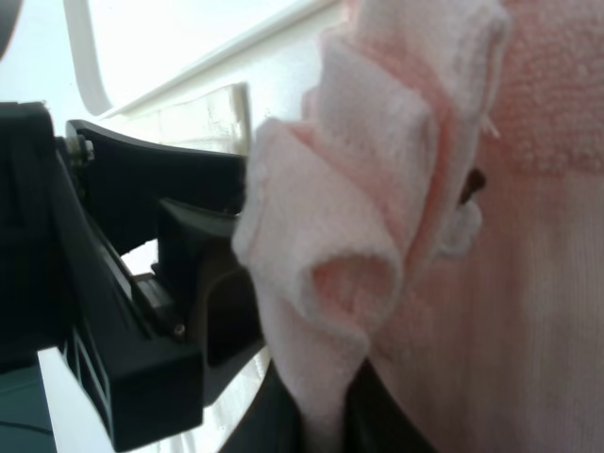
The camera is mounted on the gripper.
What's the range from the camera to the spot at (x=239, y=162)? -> The depth at the spot at (x=239, y=162) is 22.6 centimetres.
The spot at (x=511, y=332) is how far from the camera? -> The estimated depth of the spot at (x=511, y=332) from the camera is 14.8 centimetres.
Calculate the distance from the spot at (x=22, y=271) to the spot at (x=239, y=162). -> The spot at (x=239, y=162) lies at a distance from the spot at (x=22, y=271) of about 9.6 centimetres.
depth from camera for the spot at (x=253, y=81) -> Looking through the camera, the spot at (x=253, y=81) is about 22.7 centimetres away.
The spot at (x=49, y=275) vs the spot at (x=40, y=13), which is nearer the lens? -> Checking the spot at (x=49, y=275) against the spot at (x=40, y=13), the one with less depth is the spot at (x=49, y=275).
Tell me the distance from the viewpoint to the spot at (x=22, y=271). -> As far as I can tell, the spot at (x=22, y=271) is 15.2 centimetres from the camera.
